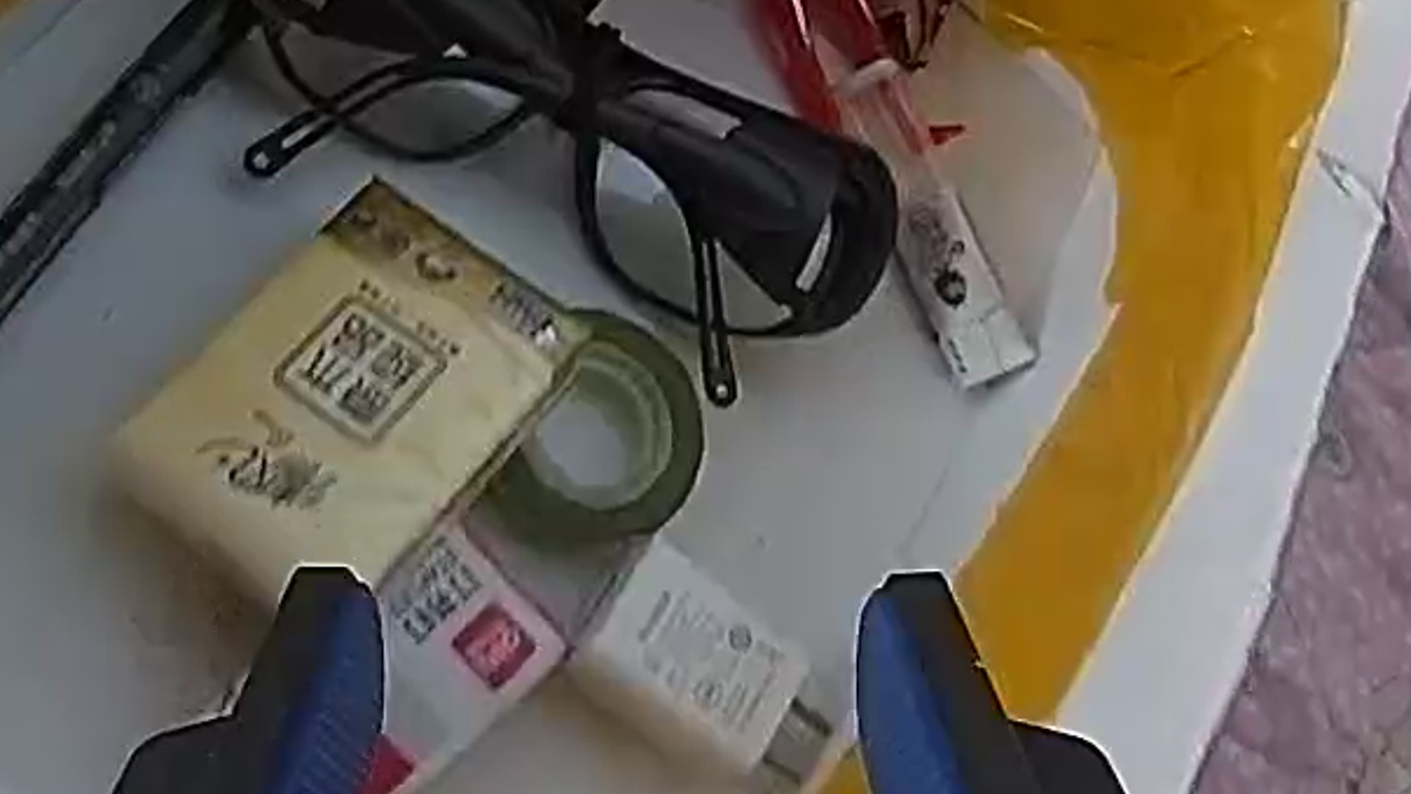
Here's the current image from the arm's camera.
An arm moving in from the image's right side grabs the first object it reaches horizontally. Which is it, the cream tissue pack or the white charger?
The white charger

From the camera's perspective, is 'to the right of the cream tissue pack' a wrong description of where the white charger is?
No

